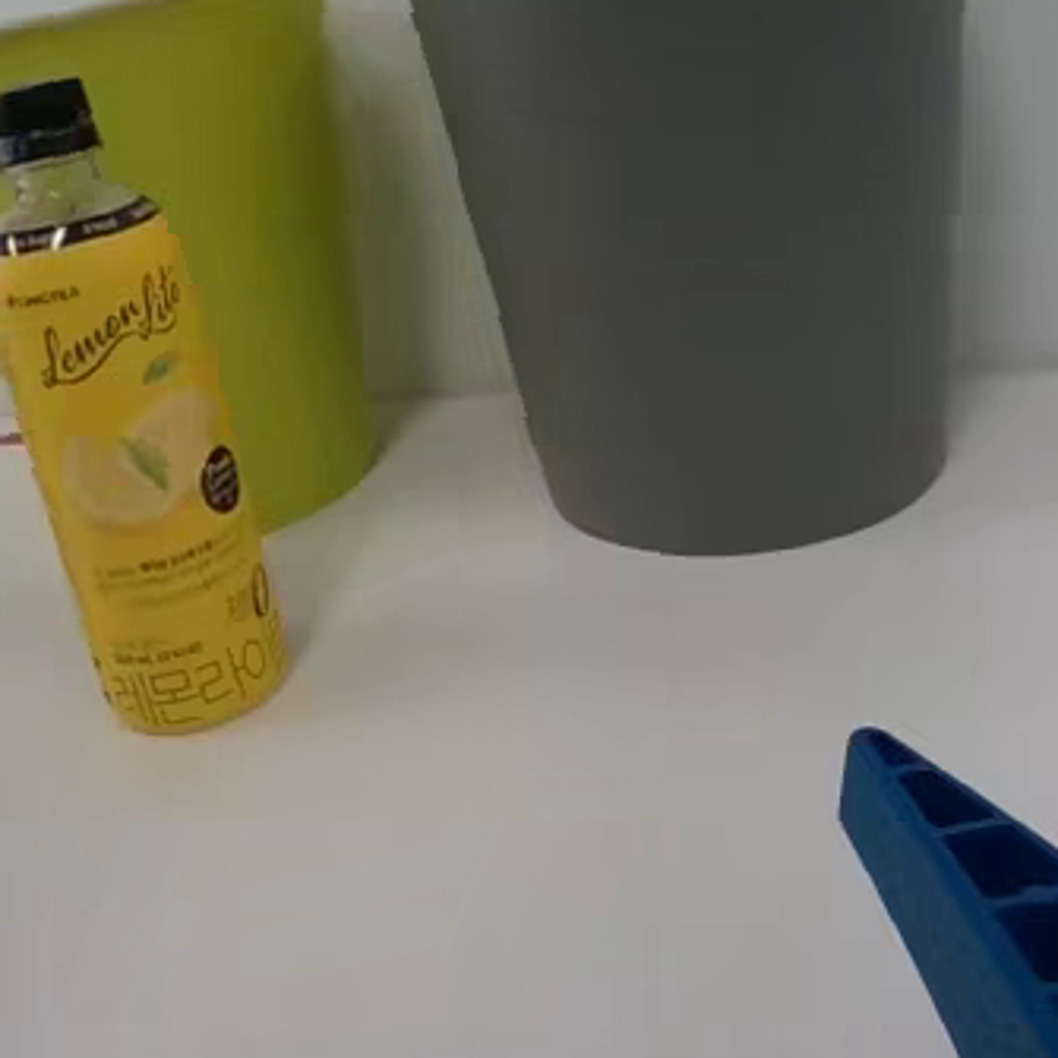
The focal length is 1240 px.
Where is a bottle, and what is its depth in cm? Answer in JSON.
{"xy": [93, 323], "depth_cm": 35.5}
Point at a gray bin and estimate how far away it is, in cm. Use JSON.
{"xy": [709, 197], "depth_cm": 39.7}
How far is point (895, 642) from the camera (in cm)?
37.8
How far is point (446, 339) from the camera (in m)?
0.66
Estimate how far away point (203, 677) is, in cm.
39.7
